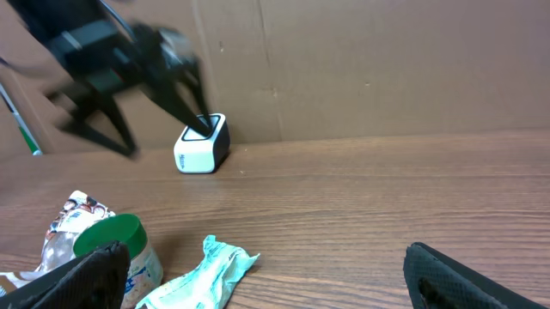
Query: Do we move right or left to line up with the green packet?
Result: left
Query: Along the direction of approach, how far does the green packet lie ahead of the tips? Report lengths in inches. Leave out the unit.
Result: 4.8
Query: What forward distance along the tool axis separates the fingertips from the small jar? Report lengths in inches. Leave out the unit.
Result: 6.5
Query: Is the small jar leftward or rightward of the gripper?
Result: left
